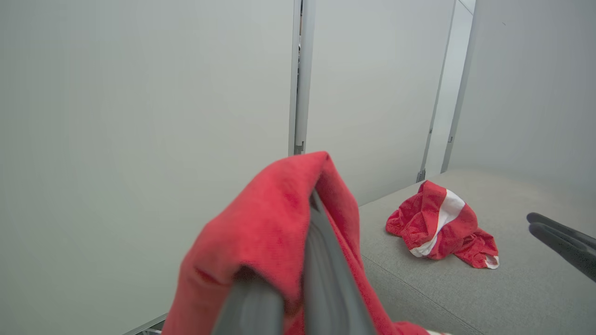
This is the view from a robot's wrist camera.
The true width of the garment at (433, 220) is twelve centimetres.
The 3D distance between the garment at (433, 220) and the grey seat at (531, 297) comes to eighteen centimetres.
